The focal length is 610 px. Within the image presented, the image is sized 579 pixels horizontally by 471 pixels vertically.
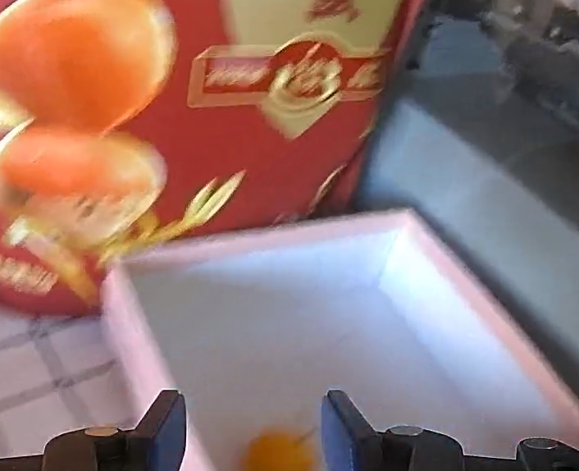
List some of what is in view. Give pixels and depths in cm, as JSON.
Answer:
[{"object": "box", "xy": [248, 240], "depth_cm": 33.3}, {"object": "small fruit", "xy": [277, 462], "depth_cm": 28.5}]

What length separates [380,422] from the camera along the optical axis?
1.105 feet

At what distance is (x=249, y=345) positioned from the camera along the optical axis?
1.166 ft

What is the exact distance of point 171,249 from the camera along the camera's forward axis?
31.2 cm

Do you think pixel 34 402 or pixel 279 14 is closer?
pixel 279 14

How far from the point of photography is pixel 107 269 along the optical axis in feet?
1.032

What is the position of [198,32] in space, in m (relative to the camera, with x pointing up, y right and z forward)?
(0.089, -0.039, 0.257)

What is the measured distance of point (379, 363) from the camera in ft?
1.217

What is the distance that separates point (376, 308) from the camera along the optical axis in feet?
1.336

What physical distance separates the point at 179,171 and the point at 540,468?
0.240 meters

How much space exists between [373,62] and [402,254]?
0.136 m

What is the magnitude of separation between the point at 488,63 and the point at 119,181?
0.273 m

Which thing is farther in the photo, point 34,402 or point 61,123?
point 34,402

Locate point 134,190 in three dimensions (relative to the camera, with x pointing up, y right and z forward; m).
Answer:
(0.022, -0.075, 0.291)

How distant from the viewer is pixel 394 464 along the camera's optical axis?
103mm

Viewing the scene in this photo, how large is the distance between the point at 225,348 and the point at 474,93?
25.3cm

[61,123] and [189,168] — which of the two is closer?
[61,123]

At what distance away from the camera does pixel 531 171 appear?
355 mm
